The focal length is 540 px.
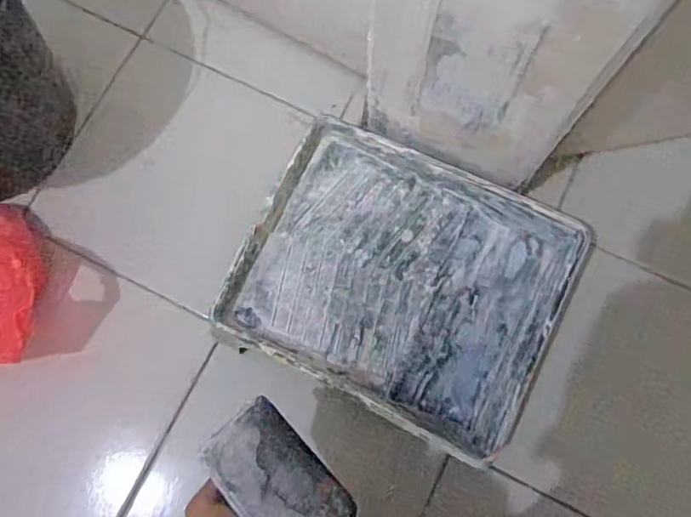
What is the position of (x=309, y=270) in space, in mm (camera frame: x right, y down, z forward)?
(-41, 14, 617)

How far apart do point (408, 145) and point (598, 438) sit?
0.451m

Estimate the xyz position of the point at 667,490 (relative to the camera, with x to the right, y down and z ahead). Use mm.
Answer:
(380, 273, 636)

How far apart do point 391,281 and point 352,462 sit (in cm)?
21.2

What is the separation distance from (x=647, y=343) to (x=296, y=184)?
1.582 ft

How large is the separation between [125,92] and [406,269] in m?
0.439

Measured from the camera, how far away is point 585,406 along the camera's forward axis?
0.714 meters

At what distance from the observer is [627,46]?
373mm

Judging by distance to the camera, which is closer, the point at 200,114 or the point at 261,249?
the point at 261,249

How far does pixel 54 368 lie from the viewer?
63.7 cm

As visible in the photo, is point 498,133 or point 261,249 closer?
point 498,133

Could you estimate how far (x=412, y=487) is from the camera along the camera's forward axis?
607 millimetres

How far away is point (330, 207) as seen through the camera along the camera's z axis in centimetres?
63.2

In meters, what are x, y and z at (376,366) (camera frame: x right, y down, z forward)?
(0.035, 0.121, 0.603)

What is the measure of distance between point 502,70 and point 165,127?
1.496ft

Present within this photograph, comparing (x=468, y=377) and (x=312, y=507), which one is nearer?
(x=312, y=507)

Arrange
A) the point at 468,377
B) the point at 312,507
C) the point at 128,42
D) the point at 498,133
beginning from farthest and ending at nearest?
the point at 128,42
the point at 468,377
the point at 498,133
the point at 312,507

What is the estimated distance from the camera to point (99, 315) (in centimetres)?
65.6

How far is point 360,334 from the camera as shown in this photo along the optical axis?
60.6 cm

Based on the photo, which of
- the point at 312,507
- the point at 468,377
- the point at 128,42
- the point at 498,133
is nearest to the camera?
the point at 312,507

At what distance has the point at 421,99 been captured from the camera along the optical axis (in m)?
0.549

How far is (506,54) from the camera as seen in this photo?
430 millimetres

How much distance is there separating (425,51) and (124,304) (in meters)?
0.460
